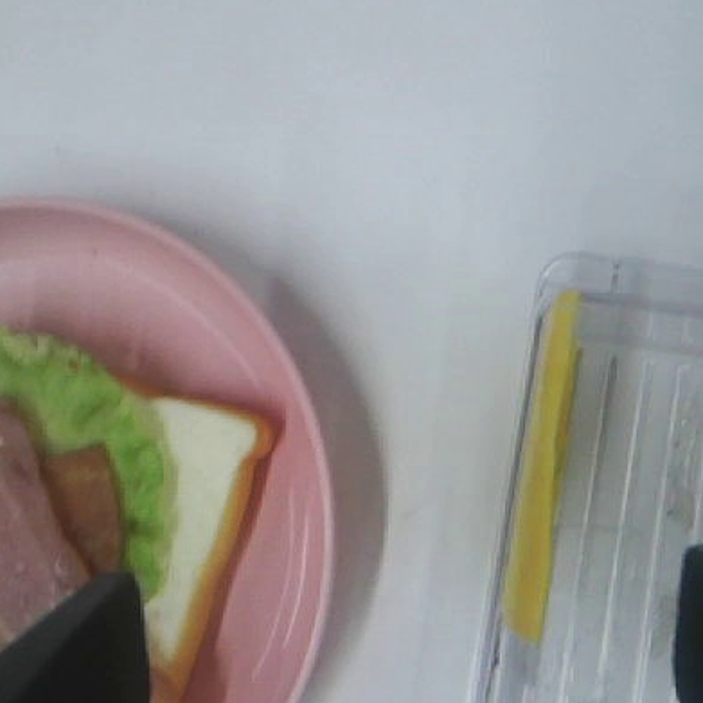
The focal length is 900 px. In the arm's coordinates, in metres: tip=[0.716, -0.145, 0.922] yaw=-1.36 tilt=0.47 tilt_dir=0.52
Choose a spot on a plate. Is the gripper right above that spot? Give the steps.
Plate: at (96, 277)
Spot straight below the gripper: (462, 529)
Error right in the picture: about -0.121 m
Error up in the picture: about 0.082 m
Picture right, in the arm's axes = (cos(yaw), sin(yaw)) = (cos(-1.36), sin(-1.36)) = (0.209, -0.978)
Picture up, in the arm's axes = (-sin(yaw), cos(yaw)) = (0.978, 0.209)
Move = error right * picture right + error up * picture up = -0.121 * (0.209, -0.978) + 0.082 * (0.978, 0.209) = (0.055, 0.135) m
Goal = tip + move = (0.716, -0.145) + (0.055, 0.135) = (0.771, -0.010) m
Distance to move = sqrt(0.055^2 + 0.135^2) = 0.146 m
Lined up (within 0.02 m)? 0.146 >= 0.02, so no
